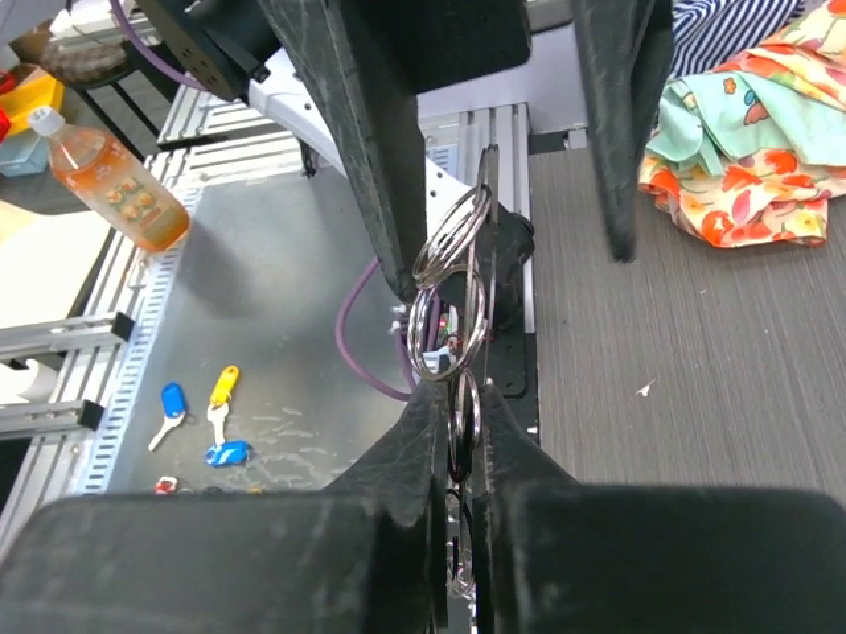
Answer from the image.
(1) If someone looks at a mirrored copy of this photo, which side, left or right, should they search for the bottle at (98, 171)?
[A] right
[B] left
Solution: [A] right
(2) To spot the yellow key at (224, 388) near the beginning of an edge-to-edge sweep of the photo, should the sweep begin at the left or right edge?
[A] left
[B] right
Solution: [A] left
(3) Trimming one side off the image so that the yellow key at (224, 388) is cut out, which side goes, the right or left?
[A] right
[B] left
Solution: [B] left
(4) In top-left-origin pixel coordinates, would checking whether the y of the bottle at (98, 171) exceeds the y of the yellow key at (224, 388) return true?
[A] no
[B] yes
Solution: [A] no
